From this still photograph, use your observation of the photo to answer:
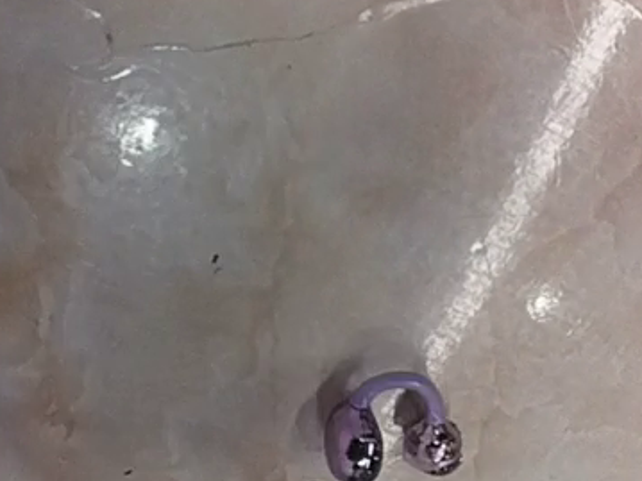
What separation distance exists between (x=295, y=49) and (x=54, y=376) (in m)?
0.091

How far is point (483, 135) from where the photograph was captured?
0.414 ft

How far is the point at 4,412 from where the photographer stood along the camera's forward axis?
0.138 metres

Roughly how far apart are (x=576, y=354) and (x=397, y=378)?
0.043 m

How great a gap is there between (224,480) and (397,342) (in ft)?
0.175

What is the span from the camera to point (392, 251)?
131 millimetres

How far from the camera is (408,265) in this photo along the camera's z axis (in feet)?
0.433

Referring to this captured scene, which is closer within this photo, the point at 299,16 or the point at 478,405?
the point at 299,16

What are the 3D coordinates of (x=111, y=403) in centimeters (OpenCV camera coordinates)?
(-4.8, 3.8, 13.8)

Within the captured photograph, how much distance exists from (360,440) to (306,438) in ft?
0.045

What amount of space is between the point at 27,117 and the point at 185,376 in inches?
2.60

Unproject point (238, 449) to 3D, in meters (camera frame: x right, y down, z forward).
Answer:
(-0.019, 0.049, 0.141)

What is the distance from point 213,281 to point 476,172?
0.059 meters

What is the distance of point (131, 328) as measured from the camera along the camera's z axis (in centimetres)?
13.4

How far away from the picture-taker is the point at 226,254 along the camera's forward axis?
0.130 m

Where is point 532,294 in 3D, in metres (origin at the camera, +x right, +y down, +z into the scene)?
(0.046, 0.012, 0.134)

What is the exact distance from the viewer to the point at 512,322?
13.6 cm

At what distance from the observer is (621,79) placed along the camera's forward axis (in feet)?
0.407

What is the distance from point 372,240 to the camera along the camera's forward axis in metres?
0.130
